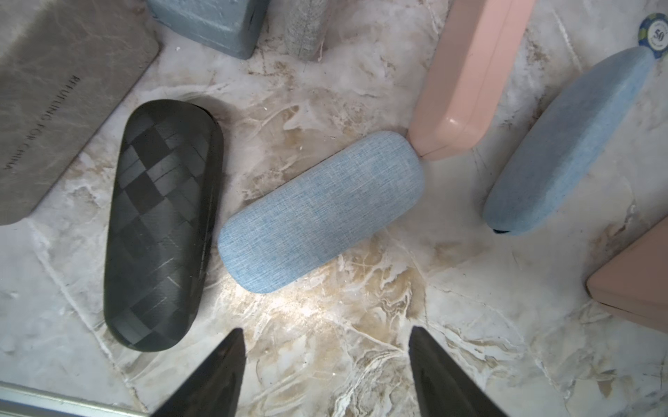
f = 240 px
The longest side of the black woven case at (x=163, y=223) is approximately sixteen centimetres.
